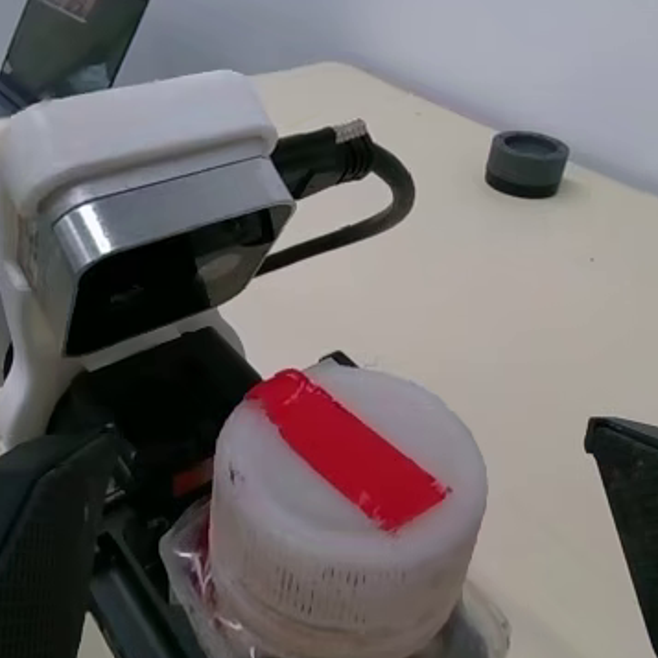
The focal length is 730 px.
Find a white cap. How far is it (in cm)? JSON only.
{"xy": [325, 587], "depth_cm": 9.6}
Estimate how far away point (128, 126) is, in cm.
11.7
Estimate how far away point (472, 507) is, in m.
0.099
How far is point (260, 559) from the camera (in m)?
0.100
